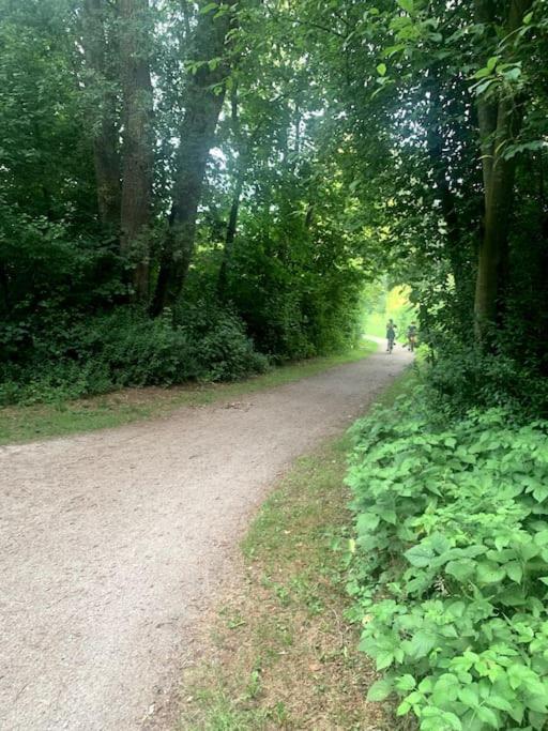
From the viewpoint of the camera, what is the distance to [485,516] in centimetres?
216

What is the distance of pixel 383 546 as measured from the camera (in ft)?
8.75

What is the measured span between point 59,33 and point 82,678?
1097 centimetres

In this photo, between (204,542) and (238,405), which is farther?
(238,405)

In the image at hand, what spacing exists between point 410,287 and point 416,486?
4.99 meters

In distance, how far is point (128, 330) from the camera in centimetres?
843

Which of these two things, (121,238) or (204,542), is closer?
(204,542)

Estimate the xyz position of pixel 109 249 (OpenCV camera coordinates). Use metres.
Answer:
(-3.34, -2.35, 8.92)

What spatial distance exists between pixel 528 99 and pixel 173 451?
516cm

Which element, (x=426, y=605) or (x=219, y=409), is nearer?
(x=426, y=605)

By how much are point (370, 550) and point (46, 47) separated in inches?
418

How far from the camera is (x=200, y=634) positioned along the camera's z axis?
2469 mm

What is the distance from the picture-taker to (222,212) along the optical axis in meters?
11.4

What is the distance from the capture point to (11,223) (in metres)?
7.41

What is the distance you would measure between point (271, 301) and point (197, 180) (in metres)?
4.29

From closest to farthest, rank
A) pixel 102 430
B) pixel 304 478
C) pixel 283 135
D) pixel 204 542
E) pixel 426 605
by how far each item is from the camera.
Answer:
pixel 426 605 → pixel 204 542 → pixel 304 478 → pixel 102 430 → pixel 283 135

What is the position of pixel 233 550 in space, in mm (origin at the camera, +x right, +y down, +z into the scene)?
(-300, 1382, 3279)

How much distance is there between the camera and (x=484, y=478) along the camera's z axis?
2713 millimetres

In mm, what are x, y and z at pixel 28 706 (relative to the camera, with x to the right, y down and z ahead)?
(-1103, 1532, 1972)

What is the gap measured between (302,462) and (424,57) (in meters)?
4.32

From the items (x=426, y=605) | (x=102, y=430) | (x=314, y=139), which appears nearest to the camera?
(x=426, y=605)

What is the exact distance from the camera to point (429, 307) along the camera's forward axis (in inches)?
259

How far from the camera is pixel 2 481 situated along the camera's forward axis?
14.1 feet
